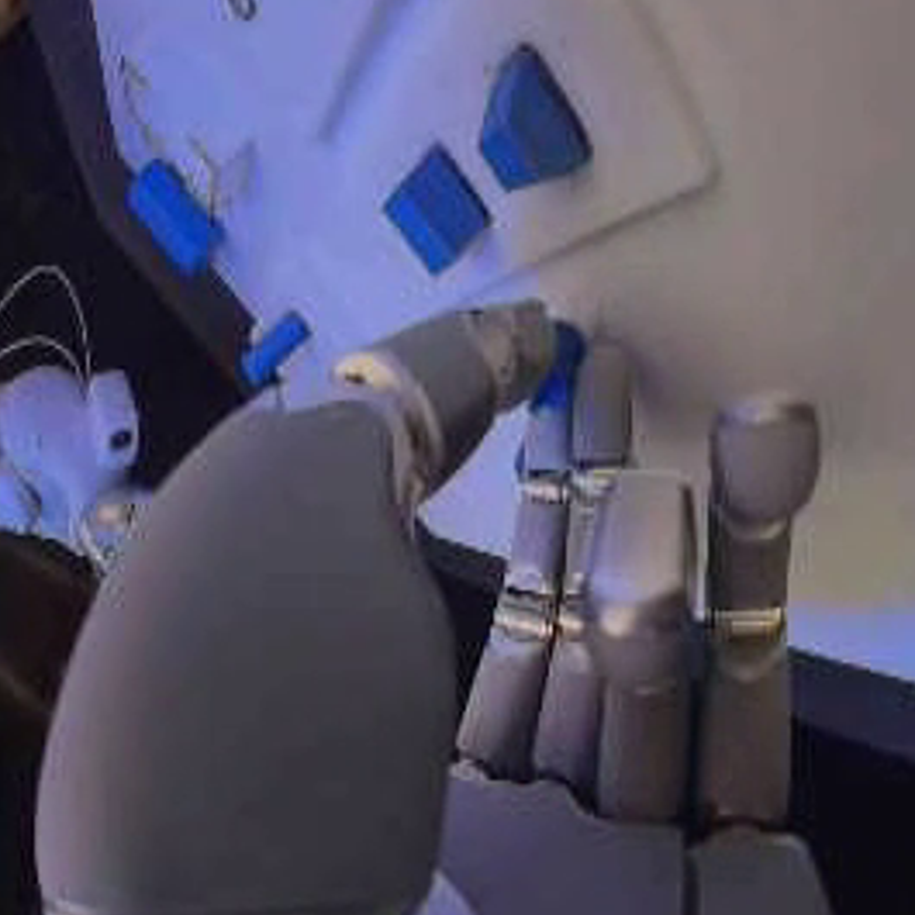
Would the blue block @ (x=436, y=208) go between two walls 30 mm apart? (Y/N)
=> Y
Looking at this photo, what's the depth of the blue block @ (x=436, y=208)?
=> 107 mm
